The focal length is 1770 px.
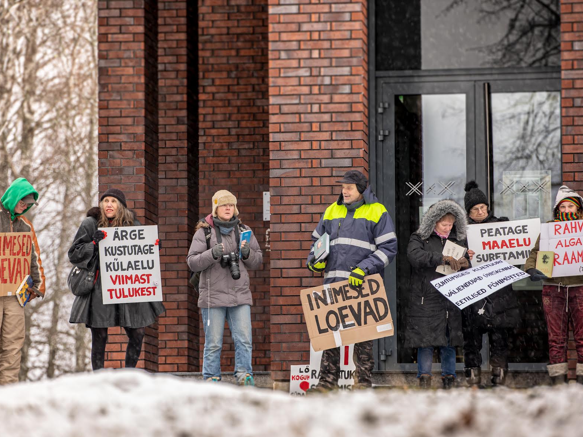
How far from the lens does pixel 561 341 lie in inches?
627

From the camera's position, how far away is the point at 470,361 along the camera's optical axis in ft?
54.4

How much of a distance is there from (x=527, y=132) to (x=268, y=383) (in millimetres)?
4222

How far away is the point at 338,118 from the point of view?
17.9m

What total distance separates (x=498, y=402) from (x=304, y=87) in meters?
10.3

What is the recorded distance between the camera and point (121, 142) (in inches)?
799

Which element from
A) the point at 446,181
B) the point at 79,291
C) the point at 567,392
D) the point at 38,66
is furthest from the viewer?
the point at 38,66

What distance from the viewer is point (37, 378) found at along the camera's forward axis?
52.5m

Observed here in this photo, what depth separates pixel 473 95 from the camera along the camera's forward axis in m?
19.6

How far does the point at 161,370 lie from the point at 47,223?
2785 centimetres

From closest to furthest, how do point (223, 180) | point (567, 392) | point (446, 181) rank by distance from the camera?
point (567, 392), point (446, 181), point (223, 180)

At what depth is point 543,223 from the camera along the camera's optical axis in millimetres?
18131

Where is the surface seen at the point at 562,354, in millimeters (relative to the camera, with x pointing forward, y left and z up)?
(15943, -2431, -1224)

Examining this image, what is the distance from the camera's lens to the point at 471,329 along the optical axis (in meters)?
16.6

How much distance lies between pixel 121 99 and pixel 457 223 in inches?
211

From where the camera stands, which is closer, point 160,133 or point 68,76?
point 160,133

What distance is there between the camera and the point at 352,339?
15.6 meters

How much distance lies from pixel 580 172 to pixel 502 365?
234 cm

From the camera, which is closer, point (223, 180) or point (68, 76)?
point (223, 180)

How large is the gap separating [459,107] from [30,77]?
29.9m

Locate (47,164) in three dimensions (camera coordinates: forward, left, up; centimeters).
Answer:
(4855, 669, 147)

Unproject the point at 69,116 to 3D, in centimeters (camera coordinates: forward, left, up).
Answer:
(4955, 620, 286)

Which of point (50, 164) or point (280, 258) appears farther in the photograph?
point (50, 164)
